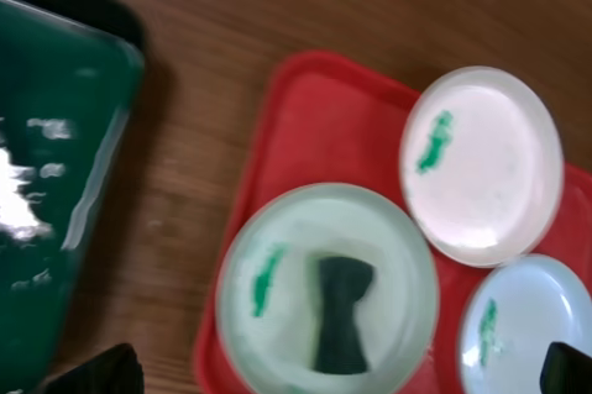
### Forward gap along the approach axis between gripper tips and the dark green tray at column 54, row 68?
8.7 in

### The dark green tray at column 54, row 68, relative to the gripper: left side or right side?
left

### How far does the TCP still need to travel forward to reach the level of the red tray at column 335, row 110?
11.4 in

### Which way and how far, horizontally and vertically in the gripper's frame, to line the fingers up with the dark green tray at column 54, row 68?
left by 7.8 in and up by 1.9 in

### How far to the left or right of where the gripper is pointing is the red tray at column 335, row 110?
left by 0.3 in

